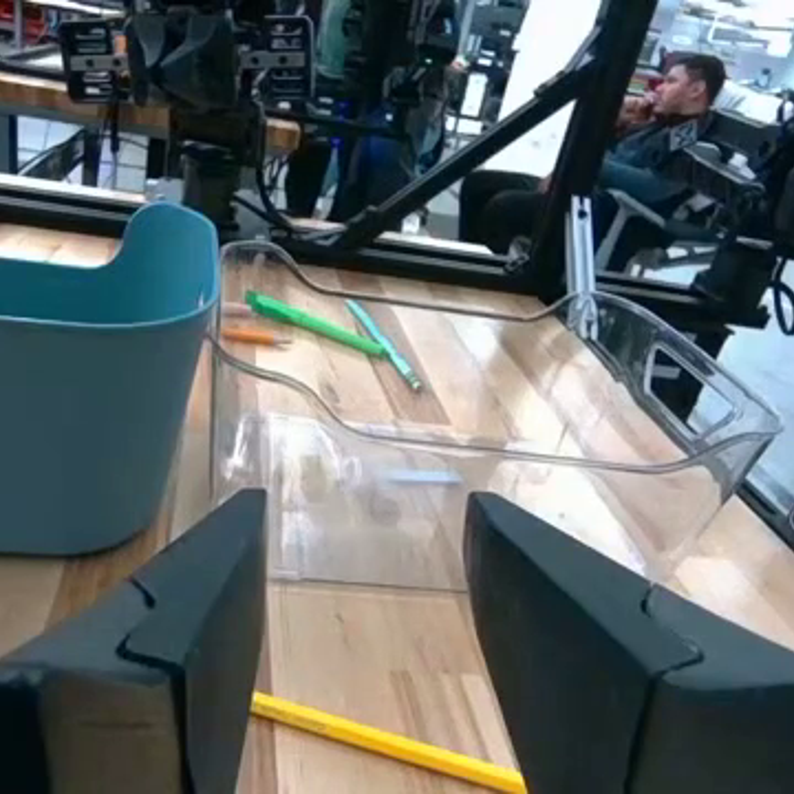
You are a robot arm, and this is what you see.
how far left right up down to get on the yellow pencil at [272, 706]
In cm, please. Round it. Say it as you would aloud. Left by three centimetres / down by fourteen centimetres.
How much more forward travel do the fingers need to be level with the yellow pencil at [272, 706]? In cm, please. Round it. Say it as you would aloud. Eleven centimetres.
